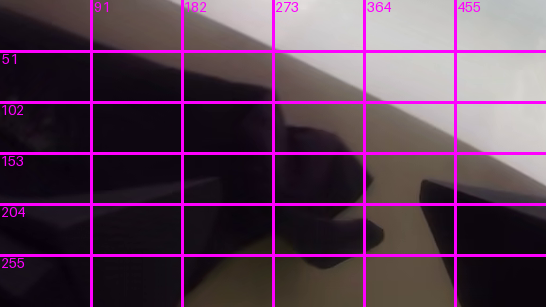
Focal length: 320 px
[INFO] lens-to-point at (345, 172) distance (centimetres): 29.2
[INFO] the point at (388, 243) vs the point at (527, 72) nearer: point at (388, 243)
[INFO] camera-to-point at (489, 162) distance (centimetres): 32.3
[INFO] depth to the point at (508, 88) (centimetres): 36.1
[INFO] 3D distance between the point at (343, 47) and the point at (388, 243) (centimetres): 31.4
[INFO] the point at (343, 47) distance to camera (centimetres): 46.8
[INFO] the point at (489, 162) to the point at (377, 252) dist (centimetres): 18.8
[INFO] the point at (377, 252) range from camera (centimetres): 27.0
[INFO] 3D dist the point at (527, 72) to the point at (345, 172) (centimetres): 30.2
